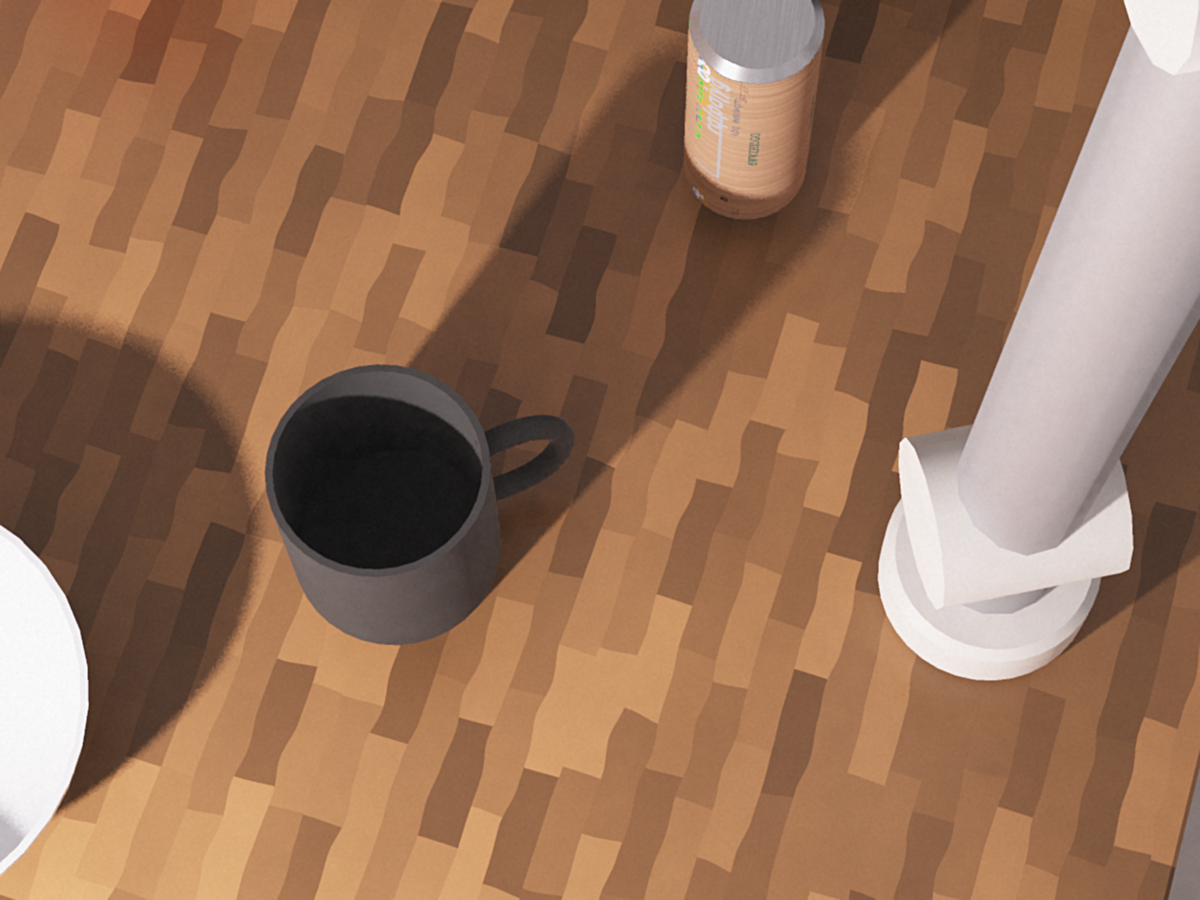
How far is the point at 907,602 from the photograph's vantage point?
1105mm

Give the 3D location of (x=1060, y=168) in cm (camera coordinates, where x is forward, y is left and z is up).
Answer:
(120.7, -20.0, 12.2)

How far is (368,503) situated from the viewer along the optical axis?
1154 mm

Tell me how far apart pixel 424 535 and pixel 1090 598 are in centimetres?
27.2

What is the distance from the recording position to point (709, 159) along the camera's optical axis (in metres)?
1.154

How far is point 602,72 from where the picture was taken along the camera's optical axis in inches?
48.26

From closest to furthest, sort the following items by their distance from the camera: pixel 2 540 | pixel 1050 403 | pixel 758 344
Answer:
pixel 1050 403
pixel 2 540
pixel 758 344

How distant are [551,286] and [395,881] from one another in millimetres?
264

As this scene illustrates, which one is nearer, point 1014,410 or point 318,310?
point 1014,410

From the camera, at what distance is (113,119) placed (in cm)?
122.1

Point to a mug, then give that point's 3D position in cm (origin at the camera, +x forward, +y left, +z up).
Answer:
[396, 499], at (115.4, 8.5, -2.1)

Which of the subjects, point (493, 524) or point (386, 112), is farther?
point (386, 112)

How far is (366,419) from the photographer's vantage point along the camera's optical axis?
1124 millimetres

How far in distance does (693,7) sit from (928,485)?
0.705 ft

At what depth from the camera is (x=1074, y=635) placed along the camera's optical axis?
1120mm

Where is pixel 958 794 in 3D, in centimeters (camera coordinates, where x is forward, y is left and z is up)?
(111.3, -14.4, -13.8)

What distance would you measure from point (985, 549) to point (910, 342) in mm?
178

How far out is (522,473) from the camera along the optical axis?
44.58 inches
